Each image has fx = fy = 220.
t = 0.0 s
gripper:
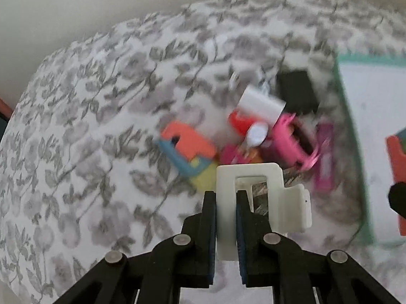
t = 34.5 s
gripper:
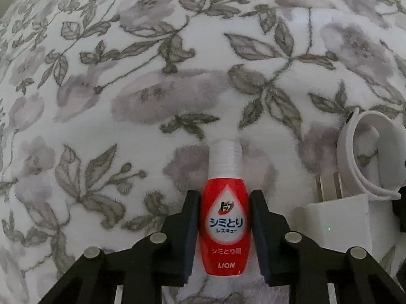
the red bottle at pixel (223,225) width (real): 2.4 cm
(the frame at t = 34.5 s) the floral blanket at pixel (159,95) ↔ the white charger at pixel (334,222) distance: 12.8 cm
